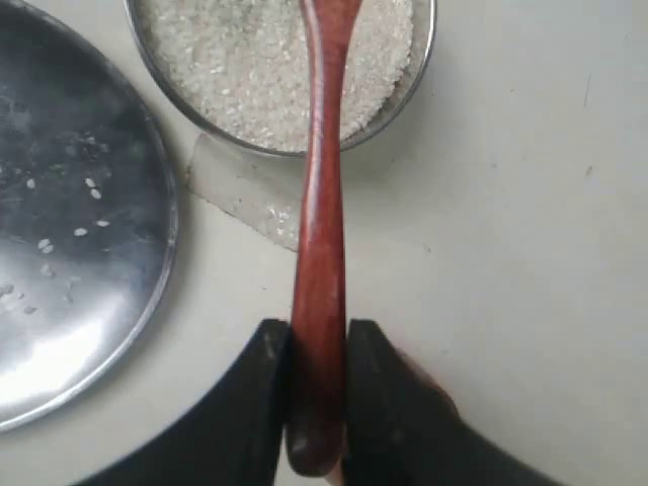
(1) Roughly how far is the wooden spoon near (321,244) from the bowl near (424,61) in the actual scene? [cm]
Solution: approximately 15.3 cm
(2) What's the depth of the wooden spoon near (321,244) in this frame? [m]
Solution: approximately 0.108 m
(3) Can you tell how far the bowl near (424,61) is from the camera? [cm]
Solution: approximately 23.1 cm
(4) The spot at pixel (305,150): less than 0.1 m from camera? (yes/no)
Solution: no
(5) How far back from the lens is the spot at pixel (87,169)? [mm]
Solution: approximately 240 mm
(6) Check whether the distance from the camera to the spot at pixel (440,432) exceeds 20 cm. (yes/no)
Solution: no
